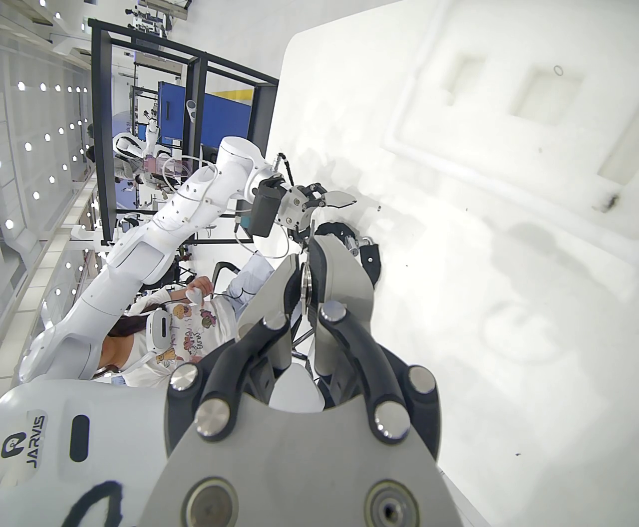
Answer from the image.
Operator: I'm trying to tell which is farther from the camera, the spot at (379, 256) or the spot at (178, 424). Tell me briefly.
Robot: Looks like the spot at (379, 256).
Operator: What's the camera's distance to the spot at (220, 328)? Tell me briefly.
Robot: Looks like 1.017 m.
Operator: the spot at (183, 210) further from lens than the spot at (340, 297)
Robot: Yes.
Operator: Give the depth of the spot at (84, 201) relative to the camera. Answer in a sentence.
Robot: The depth is 4.181 m.
